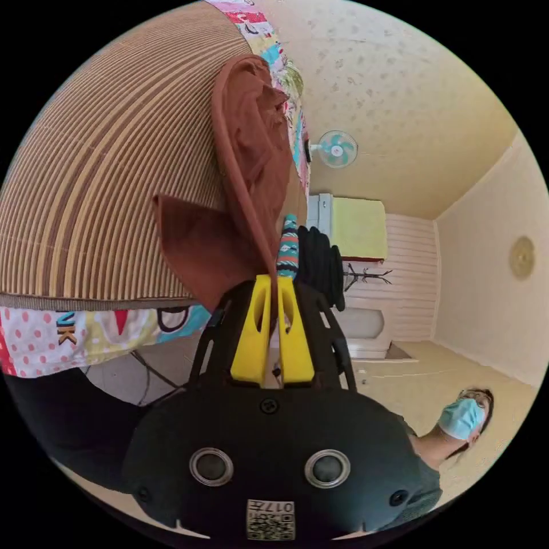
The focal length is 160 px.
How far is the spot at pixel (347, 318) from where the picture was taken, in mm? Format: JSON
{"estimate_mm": 2290}

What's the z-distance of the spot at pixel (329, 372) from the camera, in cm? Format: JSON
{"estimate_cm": 6.2}

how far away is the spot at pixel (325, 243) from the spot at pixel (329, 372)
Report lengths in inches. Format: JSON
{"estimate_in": 27.0}

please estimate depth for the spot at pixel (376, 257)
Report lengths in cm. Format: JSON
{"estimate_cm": 192.4}

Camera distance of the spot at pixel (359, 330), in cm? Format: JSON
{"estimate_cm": 223.9}

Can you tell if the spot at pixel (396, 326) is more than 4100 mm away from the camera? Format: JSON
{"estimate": false}

